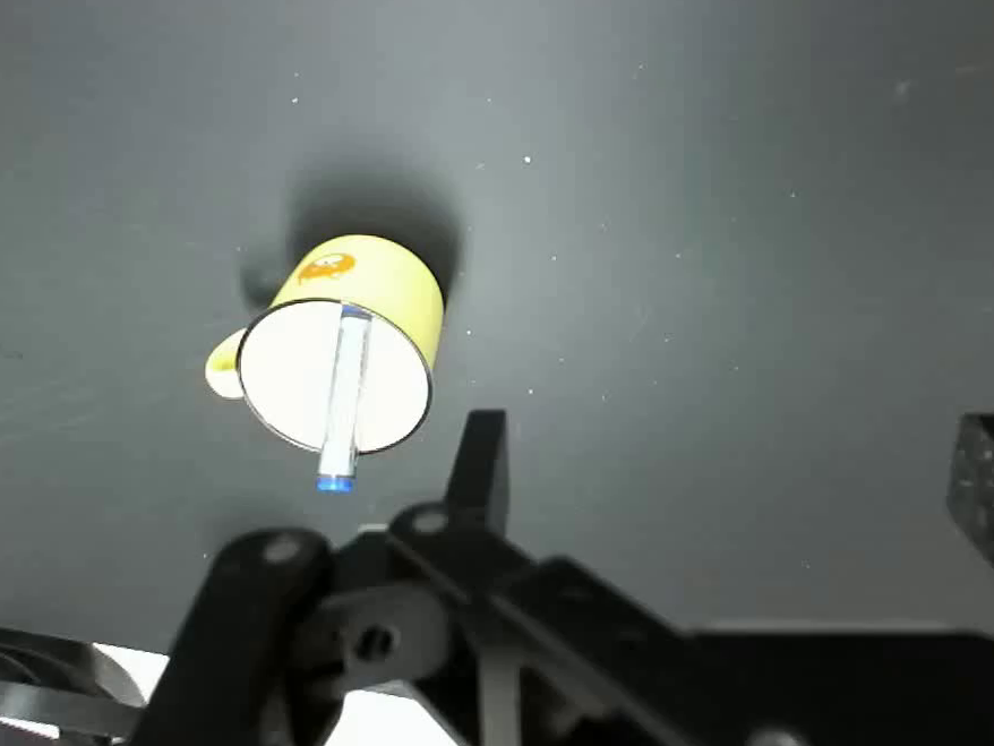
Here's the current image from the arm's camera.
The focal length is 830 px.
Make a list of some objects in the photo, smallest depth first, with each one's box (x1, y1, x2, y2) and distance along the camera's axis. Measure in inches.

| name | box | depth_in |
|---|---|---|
| yellow mug | [205, 235, 444, 453] | 16.1 |
| white marker with blue tip | [316, 305, 371, 494] | 16.4 |

